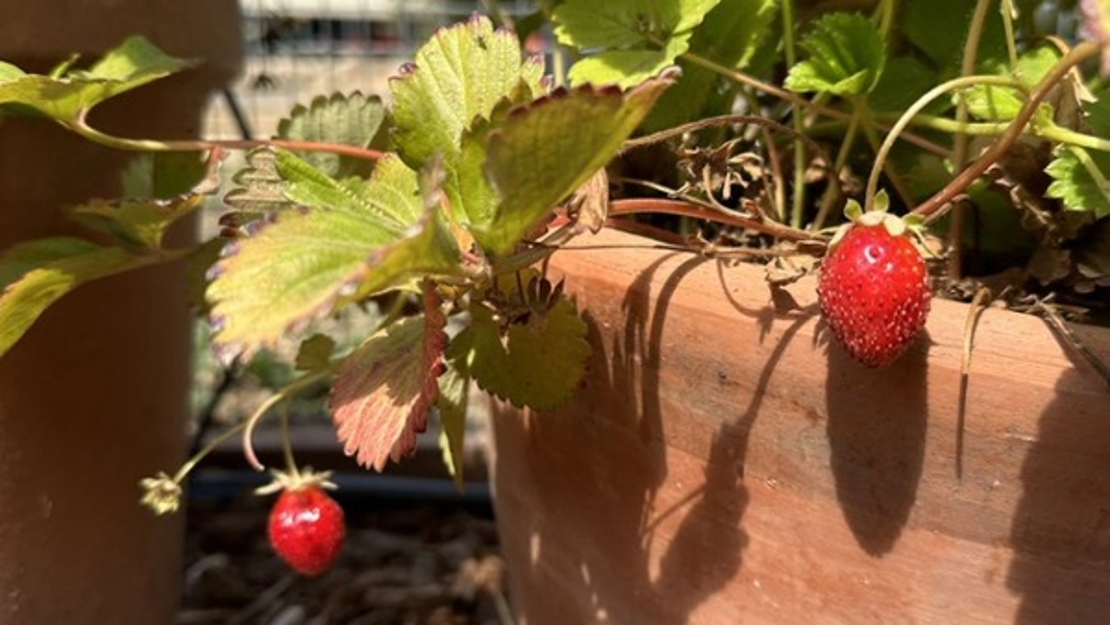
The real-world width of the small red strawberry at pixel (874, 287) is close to 1.8 centimeters.
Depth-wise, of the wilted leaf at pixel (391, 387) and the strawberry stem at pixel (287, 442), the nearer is the wilted leaf.
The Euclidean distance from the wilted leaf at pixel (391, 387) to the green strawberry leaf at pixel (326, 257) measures 5.6 centimeters.
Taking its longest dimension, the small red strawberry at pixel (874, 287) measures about 2.5 centimeters.
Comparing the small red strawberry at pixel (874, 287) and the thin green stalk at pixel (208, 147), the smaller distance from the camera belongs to the small red strawberry.
